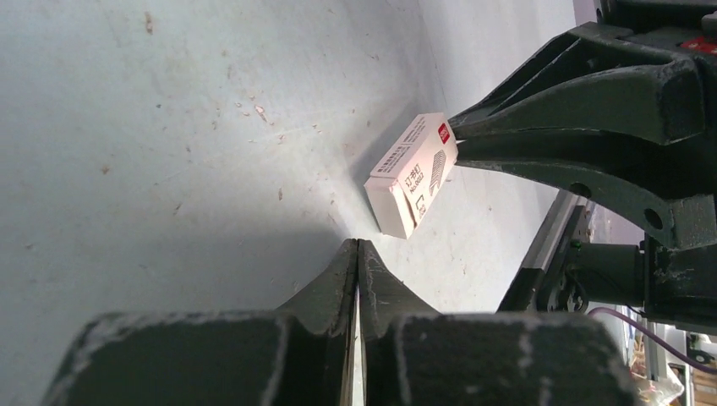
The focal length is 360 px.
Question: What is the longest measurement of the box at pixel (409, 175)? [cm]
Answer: 6.2

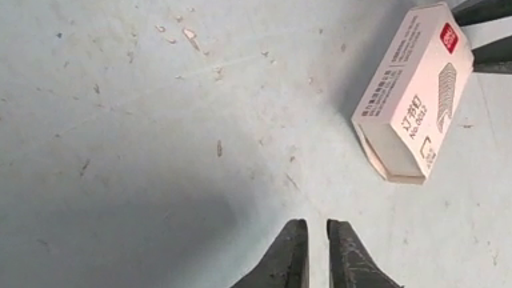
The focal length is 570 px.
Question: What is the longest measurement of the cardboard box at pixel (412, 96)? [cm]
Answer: 6.0

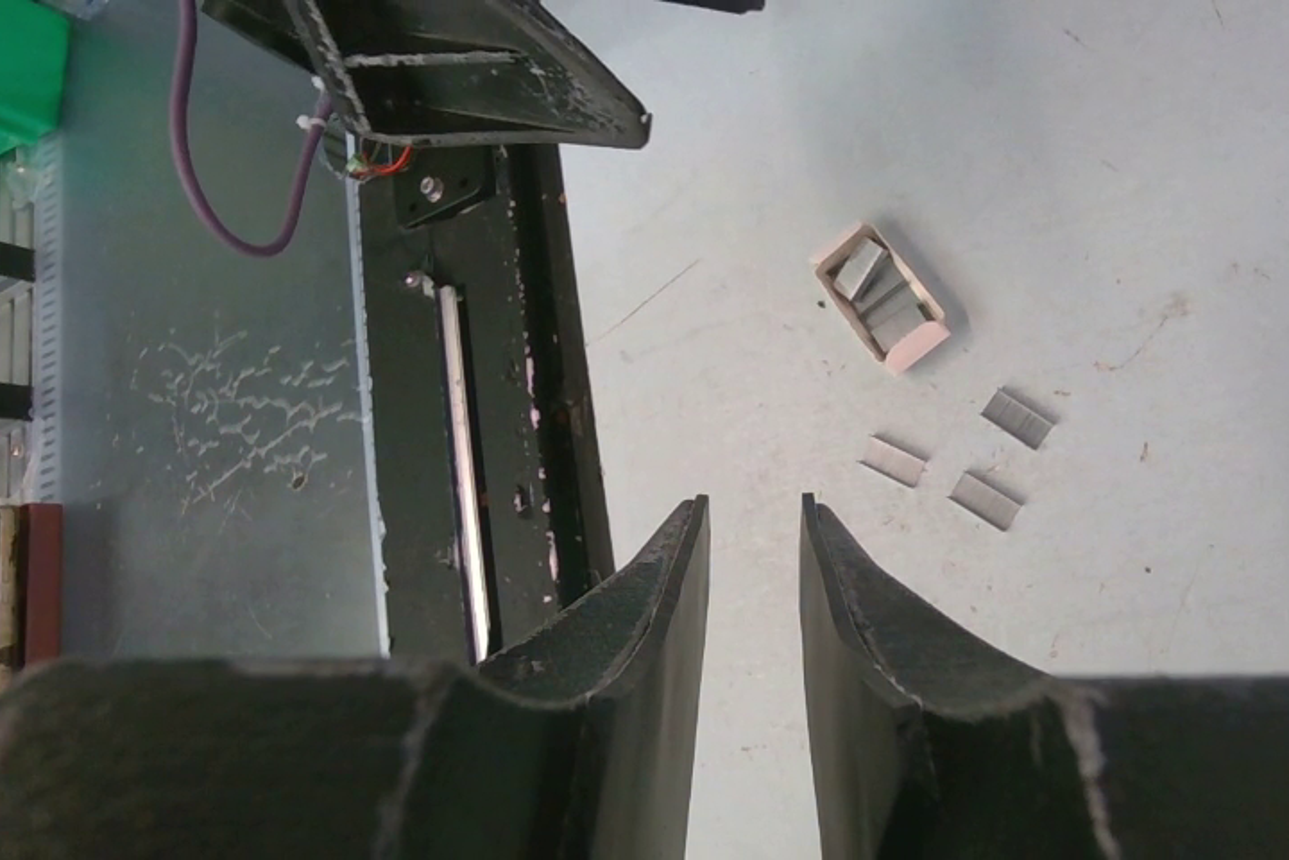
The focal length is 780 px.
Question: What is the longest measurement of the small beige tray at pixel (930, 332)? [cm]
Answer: 6.3

